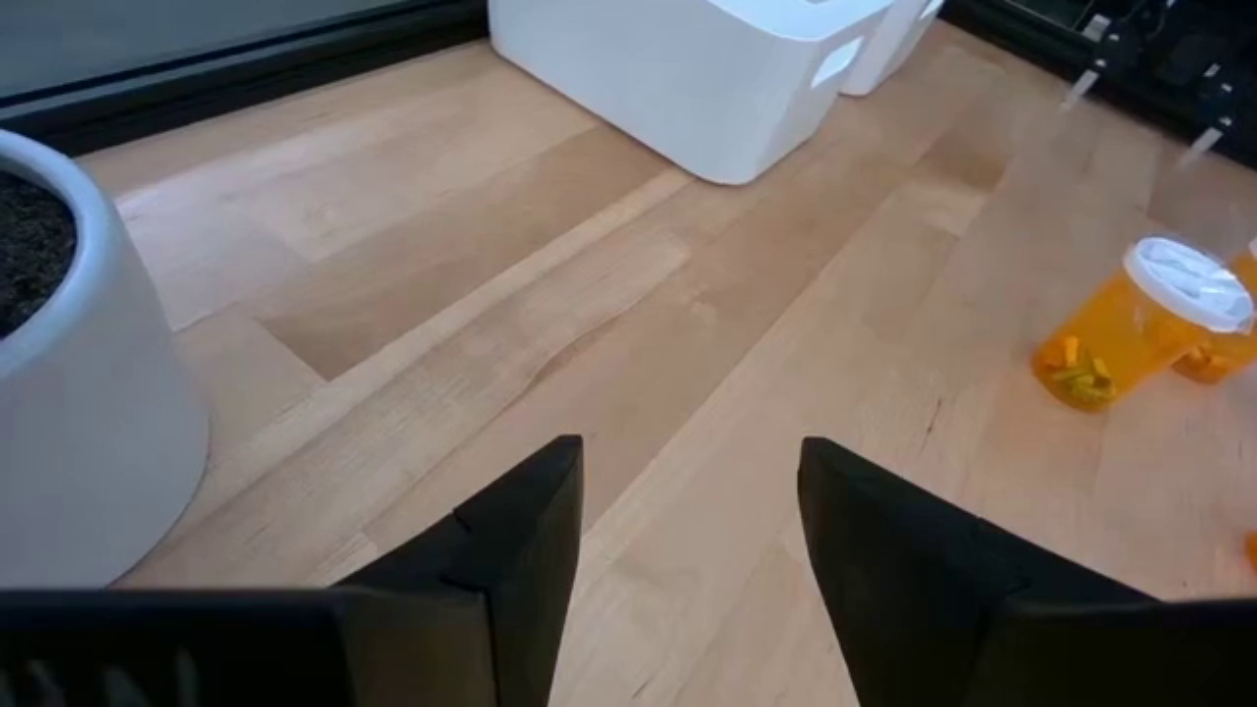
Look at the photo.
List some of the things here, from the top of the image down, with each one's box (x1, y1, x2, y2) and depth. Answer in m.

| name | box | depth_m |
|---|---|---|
| white plastic bin | [489, 0, 890, 185] | 0.285 |
| white plastic bin | [841, 0, 943, 96] | 0.406 |
| white plant pot | [0, 132, 208, 587] | 0.128 |
| orange pill bottle | [1031, 236, 1253, 412] | 0.234 |

